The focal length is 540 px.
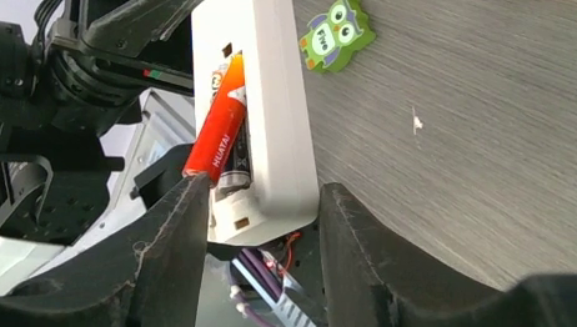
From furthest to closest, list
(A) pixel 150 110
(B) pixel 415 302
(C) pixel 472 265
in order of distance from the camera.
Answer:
(A) pixel 150 110, (C) pixel 472 265, (B) pixel 415 302

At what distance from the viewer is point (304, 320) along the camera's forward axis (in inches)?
19.79

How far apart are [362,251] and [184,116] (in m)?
0.61

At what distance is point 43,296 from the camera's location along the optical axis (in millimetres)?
67

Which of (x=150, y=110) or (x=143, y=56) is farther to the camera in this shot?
(x=150, y=110)

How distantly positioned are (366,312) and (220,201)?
8.8 cm

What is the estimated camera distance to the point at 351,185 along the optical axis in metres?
0.48

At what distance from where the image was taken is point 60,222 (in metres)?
0.33

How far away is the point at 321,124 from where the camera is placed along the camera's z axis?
0.51 m

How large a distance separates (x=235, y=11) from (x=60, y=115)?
16.7 cm

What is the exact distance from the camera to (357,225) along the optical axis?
0.11 metres

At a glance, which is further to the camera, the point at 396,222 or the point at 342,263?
the point at 396,222

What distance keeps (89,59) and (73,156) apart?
0.08 metres

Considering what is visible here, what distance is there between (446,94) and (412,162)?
0.06 meters

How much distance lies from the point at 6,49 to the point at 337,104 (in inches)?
11.94

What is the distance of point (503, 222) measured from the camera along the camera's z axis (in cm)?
38.4

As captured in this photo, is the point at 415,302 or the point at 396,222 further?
the point at 396,222

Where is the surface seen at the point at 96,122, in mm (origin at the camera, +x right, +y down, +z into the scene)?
(-111, -24, 309)

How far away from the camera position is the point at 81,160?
314mm

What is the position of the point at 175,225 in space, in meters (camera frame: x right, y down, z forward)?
(-0.022, 0.012, 0.107)

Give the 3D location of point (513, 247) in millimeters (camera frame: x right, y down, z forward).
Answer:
(154, 57, 378)

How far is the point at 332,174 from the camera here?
0.50 metres

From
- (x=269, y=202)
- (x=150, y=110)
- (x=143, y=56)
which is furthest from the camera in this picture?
(x=150, y=110)
